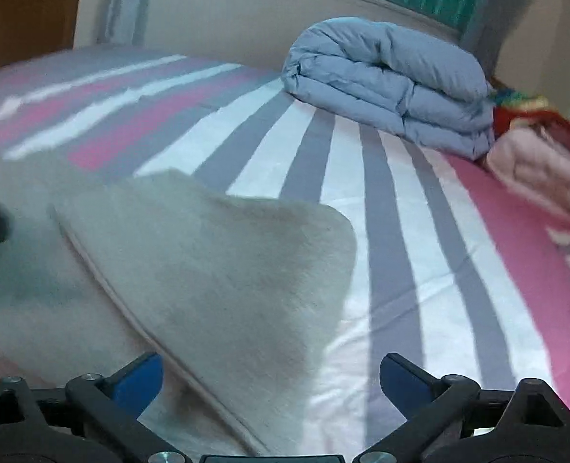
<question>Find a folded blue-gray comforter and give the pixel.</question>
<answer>388,81</answer>
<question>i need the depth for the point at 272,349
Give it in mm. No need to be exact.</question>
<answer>213 millimetres</answer>
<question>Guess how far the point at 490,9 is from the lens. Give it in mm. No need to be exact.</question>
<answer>1184 millimetres</answer>
